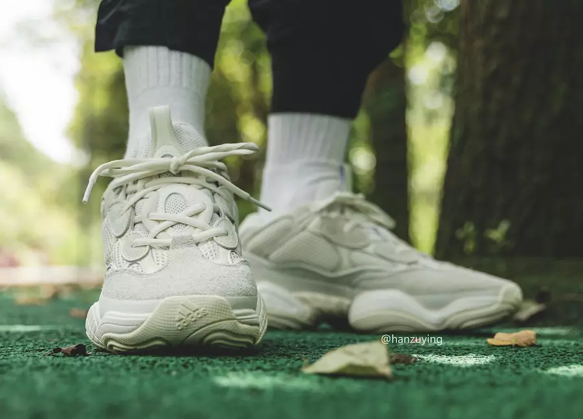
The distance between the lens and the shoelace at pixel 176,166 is 0.749 m.
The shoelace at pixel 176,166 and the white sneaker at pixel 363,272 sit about 0.266 m from each other.
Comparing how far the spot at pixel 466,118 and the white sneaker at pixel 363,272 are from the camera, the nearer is the white sneaker at pixel 363,272.
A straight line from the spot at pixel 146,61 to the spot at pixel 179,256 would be 0.183 m long.
